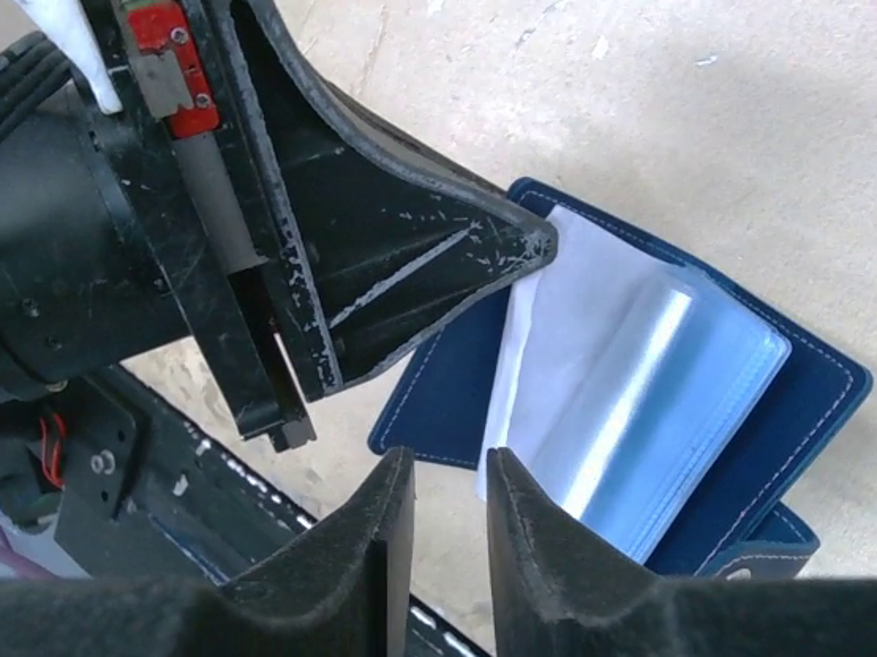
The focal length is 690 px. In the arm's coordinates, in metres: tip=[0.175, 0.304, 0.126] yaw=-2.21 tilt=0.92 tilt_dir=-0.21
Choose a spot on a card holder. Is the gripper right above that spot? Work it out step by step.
Card holder: pixel (735, 533)
Spot straight below the gripper: (562, 423)
Error right in the picture: about 0.050 m
Error up in the picture: about -0.026 m
Picture right, in the arm's axes = (cos(yaw), sin(yaw)) = (cos(-2.21), sin(-2.21)) = (-0.597, -0.803)
Picture up, in the arm's axes = (-sin(yaw), cos(yaw)) = (0.803, -0.597)
Move = error right * picture right + error up * picture up = 0.050 * (-0.597, -0.803) + (-0.026) * (0.803, -0.597) = (-0.051, -0.025) m
Goal = tip + move = (0.175, 0.304) + (-0.051, -0.025) = (0.124, 0.279) m
Length of the move = sqrt((-0.051)^2 + (-0.025)^2) = 0.057 m
Lined up (within 0.02 m)? 0.057 >= 0.02, so no
